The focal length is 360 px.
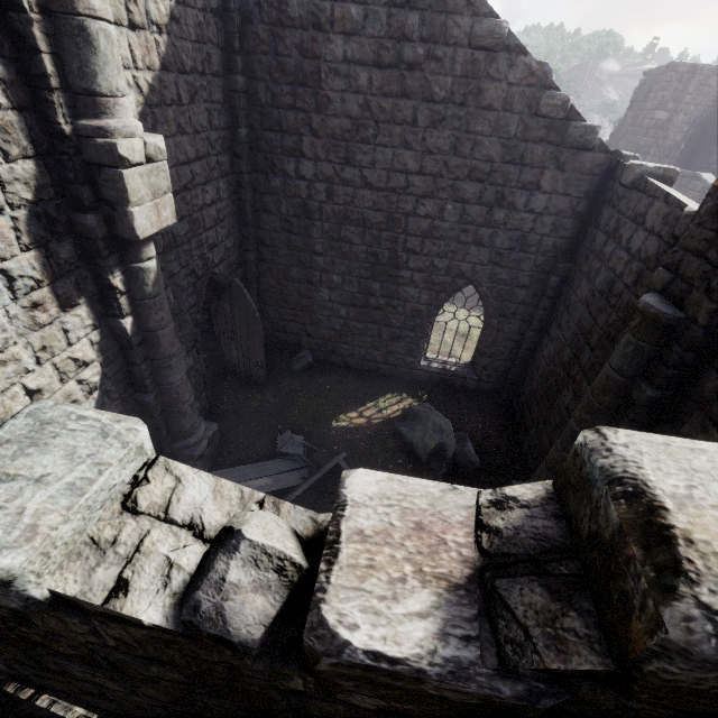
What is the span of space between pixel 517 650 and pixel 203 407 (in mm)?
9577

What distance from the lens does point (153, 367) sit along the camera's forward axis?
6762 millimetres

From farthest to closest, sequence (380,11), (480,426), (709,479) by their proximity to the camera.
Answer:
(480,426)
(380,11)
(709,479)

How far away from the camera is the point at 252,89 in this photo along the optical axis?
27.1ft

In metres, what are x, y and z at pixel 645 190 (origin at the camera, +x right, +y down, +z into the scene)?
(5.35, -3.15, 6.70)

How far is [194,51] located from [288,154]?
260cm

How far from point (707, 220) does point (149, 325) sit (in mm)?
8460

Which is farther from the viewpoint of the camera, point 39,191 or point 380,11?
point 380,11

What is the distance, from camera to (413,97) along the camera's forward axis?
7836mm

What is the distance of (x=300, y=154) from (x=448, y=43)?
385 cm

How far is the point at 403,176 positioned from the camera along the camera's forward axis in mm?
8703

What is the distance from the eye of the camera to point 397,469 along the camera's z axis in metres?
9.21

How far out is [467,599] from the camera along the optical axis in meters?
1.46

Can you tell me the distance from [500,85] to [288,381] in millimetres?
8967

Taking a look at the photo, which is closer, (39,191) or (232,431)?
(39,191)

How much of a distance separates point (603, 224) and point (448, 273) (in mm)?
3570

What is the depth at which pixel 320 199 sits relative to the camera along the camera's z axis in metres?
9.32

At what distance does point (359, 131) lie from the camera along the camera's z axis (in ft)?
27.4

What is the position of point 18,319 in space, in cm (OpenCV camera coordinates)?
(-426, -50, 449)

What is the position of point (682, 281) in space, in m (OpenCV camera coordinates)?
(4.45, -1.07, 4.94)

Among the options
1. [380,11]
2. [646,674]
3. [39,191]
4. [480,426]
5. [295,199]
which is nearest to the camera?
[646,674]

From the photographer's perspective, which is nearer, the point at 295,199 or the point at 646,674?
the point at 646,674

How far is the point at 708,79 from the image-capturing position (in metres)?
18.7
